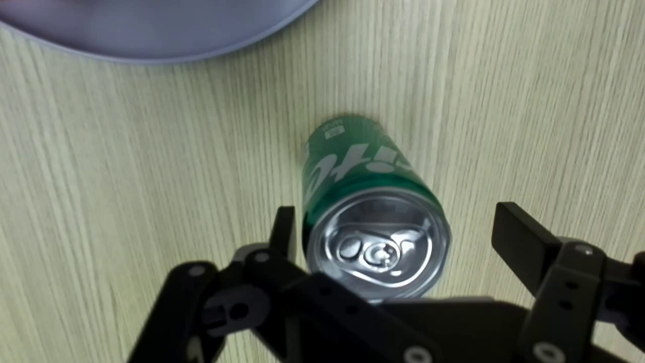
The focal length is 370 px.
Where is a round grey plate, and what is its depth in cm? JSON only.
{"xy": [166, 30], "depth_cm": 18.7}
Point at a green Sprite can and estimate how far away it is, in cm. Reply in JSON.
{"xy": [365, 166], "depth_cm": 14.1}
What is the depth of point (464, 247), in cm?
26.5
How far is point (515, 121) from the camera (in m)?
0.232
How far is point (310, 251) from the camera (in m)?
0.136
